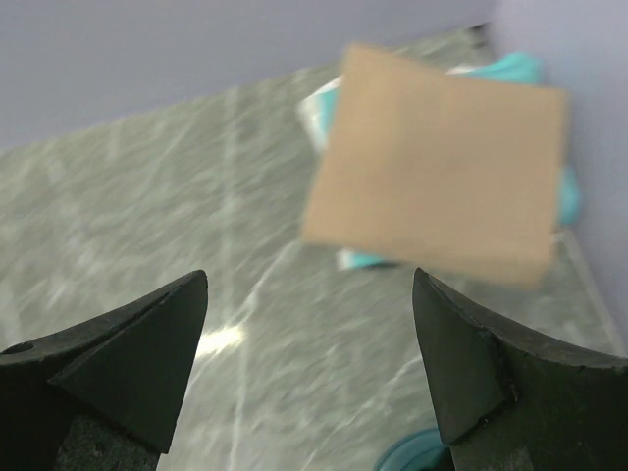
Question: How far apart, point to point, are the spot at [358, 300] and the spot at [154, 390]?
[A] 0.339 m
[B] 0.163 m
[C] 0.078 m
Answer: A

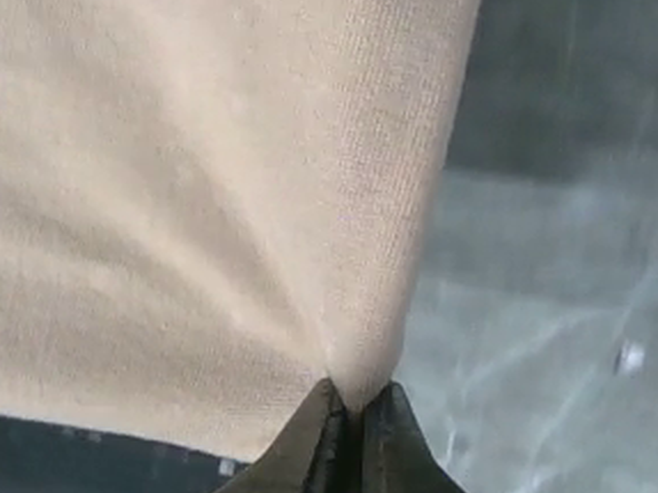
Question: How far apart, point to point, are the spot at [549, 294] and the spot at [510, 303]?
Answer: 0.010 m.

